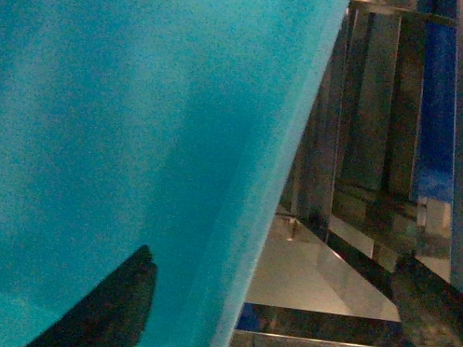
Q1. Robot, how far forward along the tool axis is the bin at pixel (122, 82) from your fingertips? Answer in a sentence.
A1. Along the gripper's pointing direction, the bin at pixel (122, 82) lies ahead of the fingertips by 0.094 meters.

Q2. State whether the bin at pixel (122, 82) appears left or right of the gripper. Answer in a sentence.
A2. To reach the bin at pixel (122, 82), the hand has to go left.

